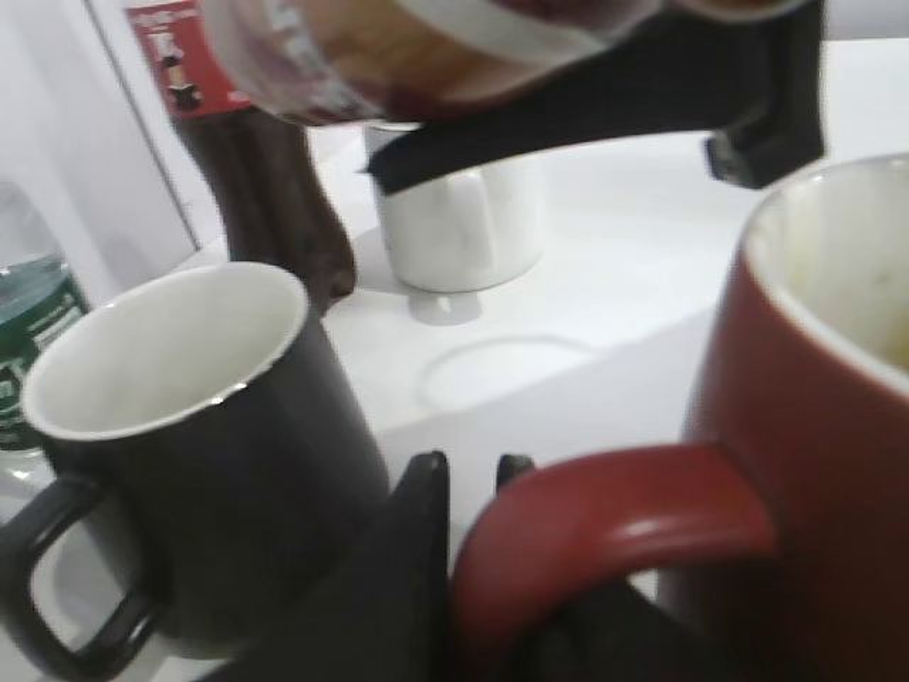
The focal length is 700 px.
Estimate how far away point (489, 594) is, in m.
0.072
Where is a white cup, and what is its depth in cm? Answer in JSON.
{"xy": [456, 213], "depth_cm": 31.7}
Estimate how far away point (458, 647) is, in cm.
7.9
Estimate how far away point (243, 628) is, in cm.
20.3
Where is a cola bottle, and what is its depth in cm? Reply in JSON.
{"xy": [256, 155], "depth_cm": 31.3}
